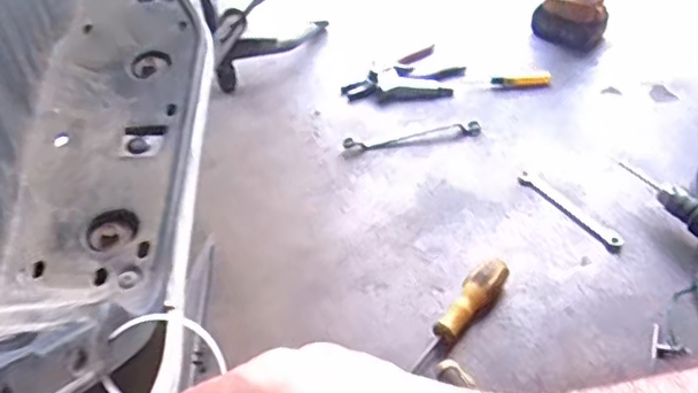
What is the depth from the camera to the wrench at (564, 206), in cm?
80.2
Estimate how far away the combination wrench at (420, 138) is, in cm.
92.1
